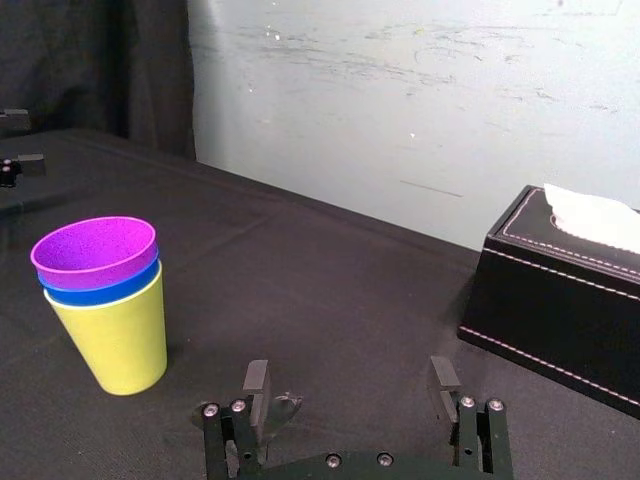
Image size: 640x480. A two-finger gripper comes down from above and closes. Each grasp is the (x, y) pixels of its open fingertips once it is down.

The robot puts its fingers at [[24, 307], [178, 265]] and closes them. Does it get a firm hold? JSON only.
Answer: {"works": true}

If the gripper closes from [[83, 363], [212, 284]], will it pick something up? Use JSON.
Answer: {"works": false, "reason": "misses"}

